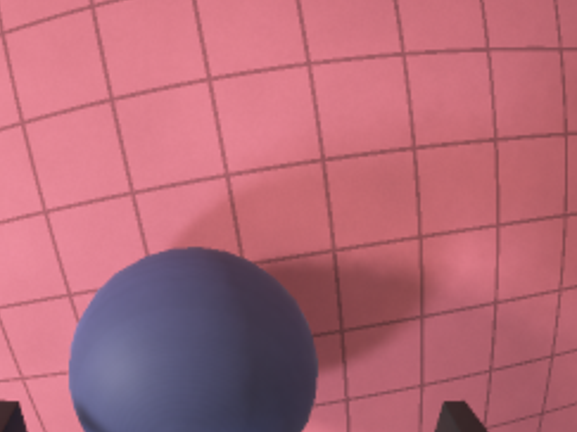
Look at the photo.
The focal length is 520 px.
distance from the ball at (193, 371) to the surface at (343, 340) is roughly 7.0 cm
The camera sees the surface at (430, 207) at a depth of 13.9 cm.
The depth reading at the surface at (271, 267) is 13.8 cm.
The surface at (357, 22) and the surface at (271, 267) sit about 6.8 cm from each other.
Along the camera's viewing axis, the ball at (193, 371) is 8.5 cm out.
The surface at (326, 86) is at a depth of 12.7 cm.
